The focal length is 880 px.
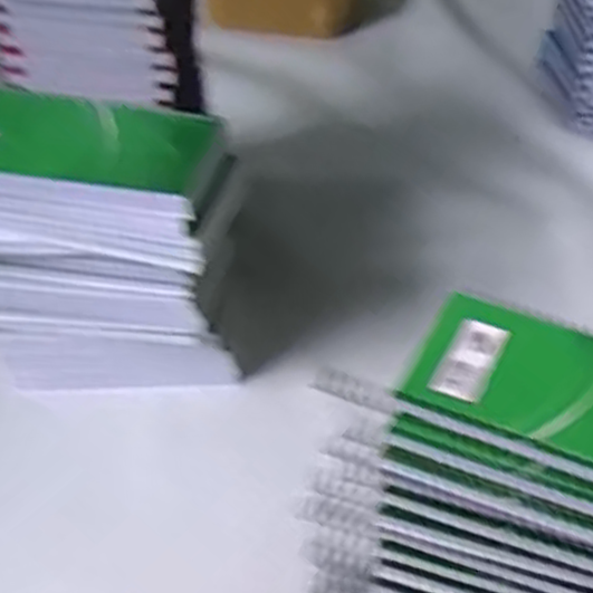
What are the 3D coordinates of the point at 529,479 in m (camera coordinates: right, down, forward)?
(0.098, 0.077, 0.359)

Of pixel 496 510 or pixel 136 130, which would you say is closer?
pixel 496 510

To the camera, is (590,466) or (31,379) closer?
(590,466)

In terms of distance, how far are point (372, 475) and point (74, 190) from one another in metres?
0.202

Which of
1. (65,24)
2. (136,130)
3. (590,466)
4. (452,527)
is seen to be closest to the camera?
(590,466)

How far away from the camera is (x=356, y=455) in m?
0.390

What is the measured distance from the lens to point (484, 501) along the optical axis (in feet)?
1.220

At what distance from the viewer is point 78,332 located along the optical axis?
0.517m

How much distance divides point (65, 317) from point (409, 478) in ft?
0.754

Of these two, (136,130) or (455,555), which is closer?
(455,555)

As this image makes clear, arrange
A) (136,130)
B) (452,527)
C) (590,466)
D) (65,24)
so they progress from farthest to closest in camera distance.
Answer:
1. (65,24)
2. (136,130)
3. (452,527)
4. (590,466)

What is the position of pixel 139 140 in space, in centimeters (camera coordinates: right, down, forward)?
(-8.2, -8.3, 48.6)

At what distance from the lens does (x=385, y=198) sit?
684 mm

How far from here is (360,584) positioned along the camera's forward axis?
0.429 m

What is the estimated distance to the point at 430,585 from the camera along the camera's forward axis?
41.3cm

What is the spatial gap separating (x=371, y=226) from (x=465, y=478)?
0.997 feet

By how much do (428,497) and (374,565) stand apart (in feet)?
0.180

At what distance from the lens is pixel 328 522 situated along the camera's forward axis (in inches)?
16.44

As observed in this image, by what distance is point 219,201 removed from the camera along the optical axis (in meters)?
0.480

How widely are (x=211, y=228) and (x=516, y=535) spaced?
8.64 inches

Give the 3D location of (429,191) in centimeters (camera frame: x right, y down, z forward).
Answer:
(10.8, -8.5, 70.5)

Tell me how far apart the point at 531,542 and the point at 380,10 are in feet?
2.261

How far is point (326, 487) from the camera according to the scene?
1.331 ft
